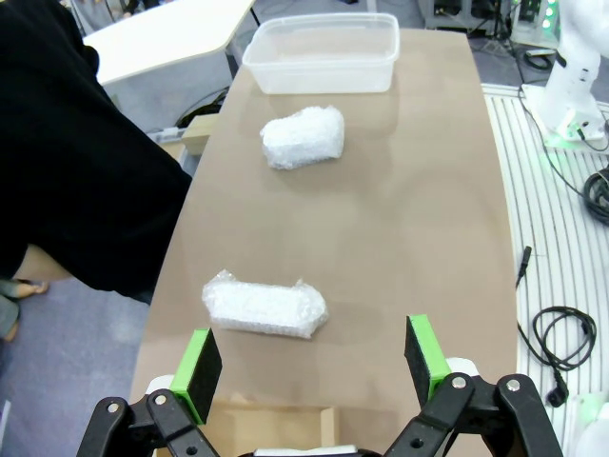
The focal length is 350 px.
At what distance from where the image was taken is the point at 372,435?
409 mm

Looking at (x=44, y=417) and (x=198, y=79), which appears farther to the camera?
(x=198, y=79)

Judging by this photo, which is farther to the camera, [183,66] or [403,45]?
[183,66]

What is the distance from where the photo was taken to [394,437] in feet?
1.319

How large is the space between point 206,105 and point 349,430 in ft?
7.099

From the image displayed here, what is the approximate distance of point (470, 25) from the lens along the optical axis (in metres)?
1.990

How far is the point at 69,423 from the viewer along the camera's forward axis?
1.381 metres

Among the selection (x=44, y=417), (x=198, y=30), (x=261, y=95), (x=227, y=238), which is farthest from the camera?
(x=44, y=417)

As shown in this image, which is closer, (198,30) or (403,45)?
(403,45)

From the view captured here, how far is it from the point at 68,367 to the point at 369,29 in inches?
83.83

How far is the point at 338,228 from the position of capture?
56.3 cm

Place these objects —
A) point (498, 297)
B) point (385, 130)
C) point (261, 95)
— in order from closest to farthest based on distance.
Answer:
point (498, 297) → point (385, 130) → point (261, 95)

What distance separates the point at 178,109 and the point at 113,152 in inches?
75.24

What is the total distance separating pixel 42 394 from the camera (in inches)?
58.33

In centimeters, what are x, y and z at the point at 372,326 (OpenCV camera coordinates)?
(9.3, 13.2, 48.1)

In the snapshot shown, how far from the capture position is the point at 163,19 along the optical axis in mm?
1163

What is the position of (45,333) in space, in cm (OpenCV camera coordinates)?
(-165.0, 62.4, 166.5)

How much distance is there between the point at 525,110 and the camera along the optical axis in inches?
30.56

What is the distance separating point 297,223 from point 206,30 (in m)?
0.853

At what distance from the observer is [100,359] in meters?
1.532

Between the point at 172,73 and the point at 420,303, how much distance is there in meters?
2.770

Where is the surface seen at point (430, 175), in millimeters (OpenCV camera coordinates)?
(216, -103, 578)

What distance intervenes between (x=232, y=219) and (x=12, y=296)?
7.339 feet
